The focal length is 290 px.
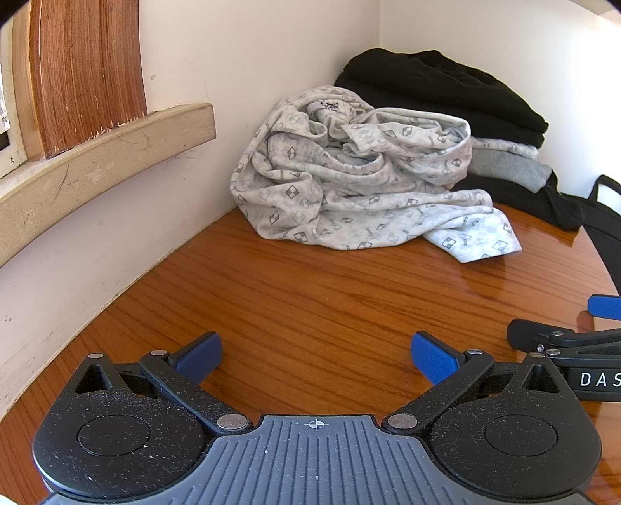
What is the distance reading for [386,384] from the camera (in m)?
0.135

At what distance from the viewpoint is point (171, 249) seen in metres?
0.219

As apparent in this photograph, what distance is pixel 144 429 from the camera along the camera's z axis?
0.158ft

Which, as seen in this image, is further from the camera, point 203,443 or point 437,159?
point 437,159

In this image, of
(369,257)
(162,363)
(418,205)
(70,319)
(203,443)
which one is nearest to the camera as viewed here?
(203,443)

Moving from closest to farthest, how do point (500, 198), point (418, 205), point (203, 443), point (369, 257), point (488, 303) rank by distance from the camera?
point (203, 443)
point (488, 303)
point (369, 257)
point (418, 205)
point (500, 198)

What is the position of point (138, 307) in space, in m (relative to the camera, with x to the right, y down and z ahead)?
(-0.121, 0.030, 0.170)

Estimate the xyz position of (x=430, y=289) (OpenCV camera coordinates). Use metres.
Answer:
(0.080, 0.018, 0.189)

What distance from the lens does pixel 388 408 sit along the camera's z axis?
0.406ft

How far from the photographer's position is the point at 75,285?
0.452 ft

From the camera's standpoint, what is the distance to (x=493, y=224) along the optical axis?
0.211 meters

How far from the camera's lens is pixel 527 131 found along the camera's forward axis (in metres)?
0.296

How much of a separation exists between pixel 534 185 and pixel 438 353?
1.154 ft

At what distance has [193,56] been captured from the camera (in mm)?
169

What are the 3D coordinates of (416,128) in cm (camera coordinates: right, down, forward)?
(9.3, -12.4, 23.3)

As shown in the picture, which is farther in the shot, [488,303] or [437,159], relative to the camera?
[437,159]

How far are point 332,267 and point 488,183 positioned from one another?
24.8cm

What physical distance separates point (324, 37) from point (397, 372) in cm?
43.3

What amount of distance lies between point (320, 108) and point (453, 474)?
0.287m

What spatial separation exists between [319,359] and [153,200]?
0.537ft

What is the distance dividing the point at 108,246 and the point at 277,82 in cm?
25.1

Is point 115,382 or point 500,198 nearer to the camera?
point 115,382

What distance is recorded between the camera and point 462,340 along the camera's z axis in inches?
6.11
